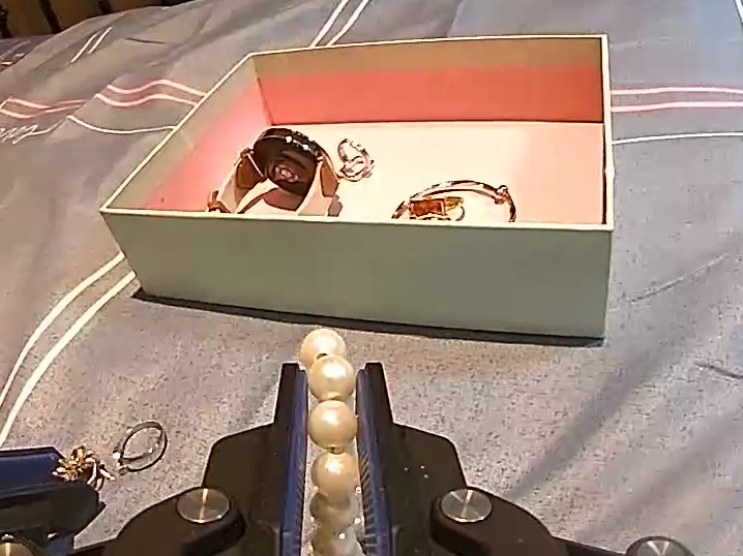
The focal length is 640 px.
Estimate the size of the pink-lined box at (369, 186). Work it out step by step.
Real size: about 21.7 cm
Edge pixels: (121, 186), (612, 186)
Size in the image = 612 - 121 = 491 px
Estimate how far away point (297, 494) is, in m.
0.09
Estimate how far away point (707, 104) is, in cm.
28.6
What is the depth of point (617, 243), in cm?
23.3
